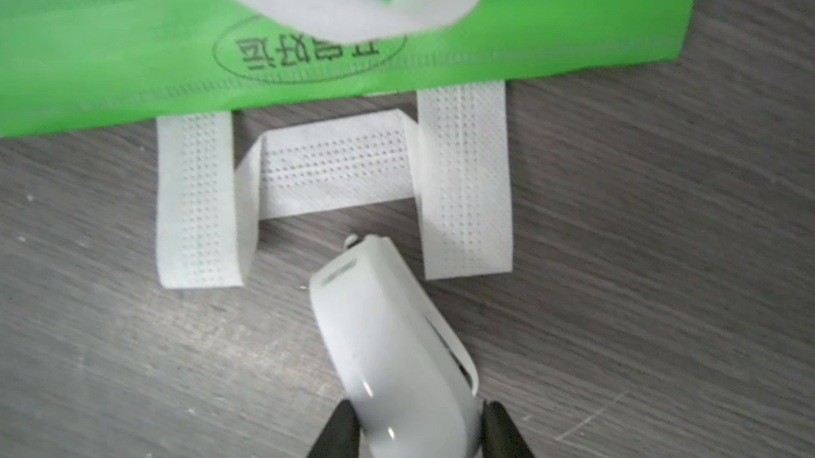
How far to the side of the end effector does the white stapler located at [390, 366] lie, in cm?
left 1.0
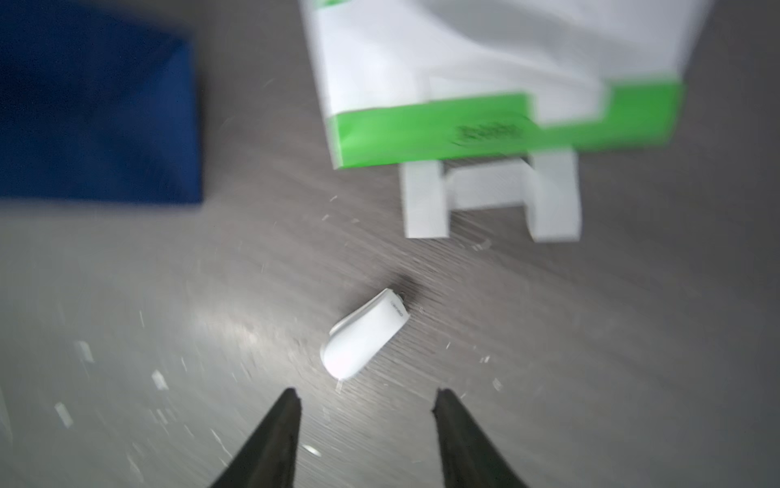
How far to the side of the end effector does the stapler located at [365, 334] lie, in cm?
left 0.8
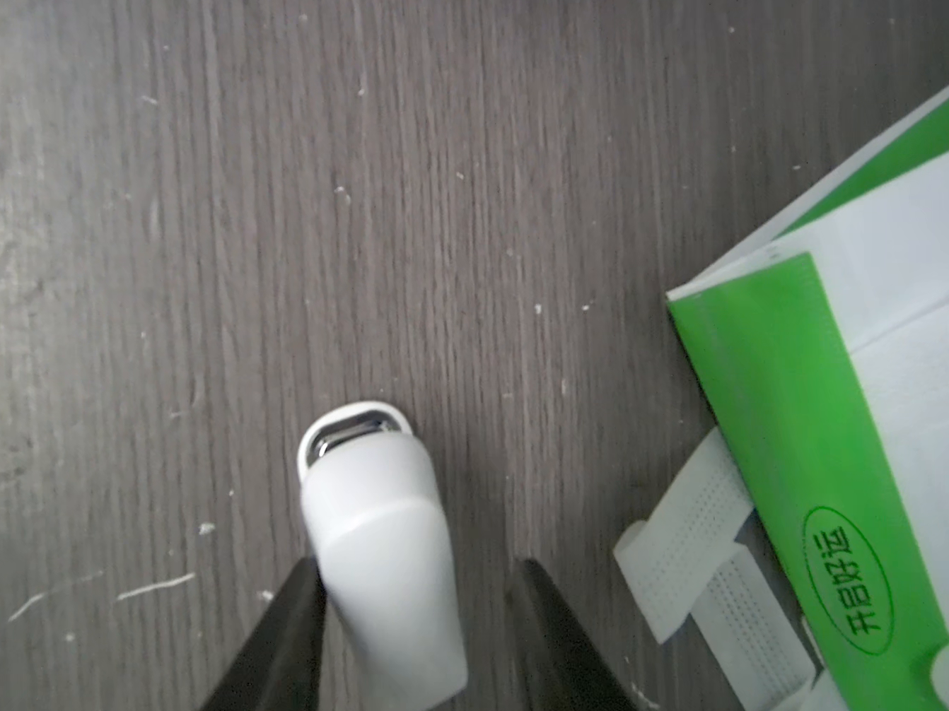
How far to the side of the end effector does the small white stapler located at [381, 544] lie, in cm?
left 0.9
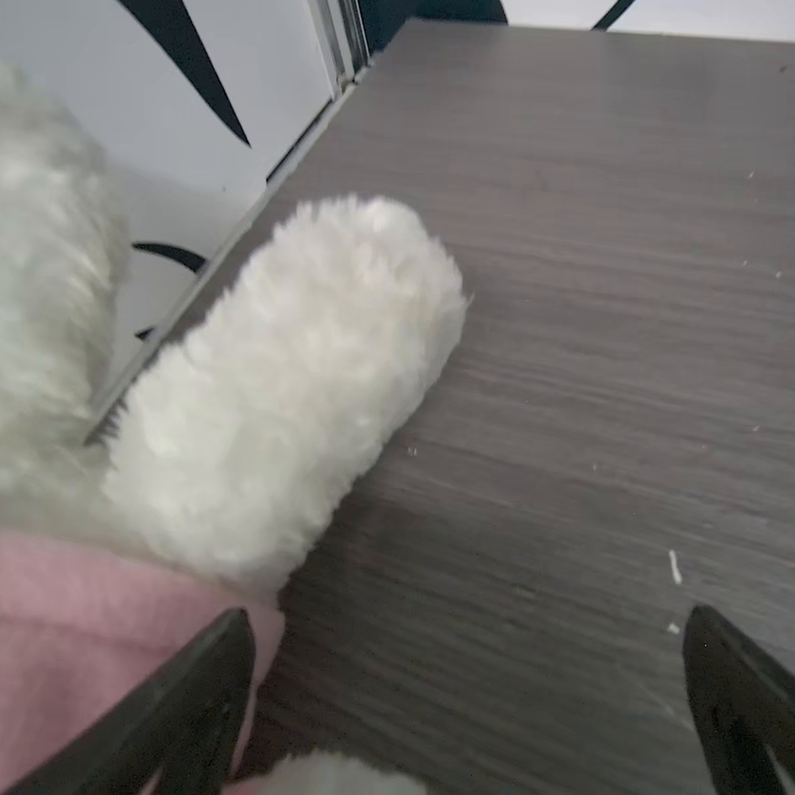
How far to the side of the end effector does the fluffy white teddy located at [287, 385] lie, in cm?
left 4.2
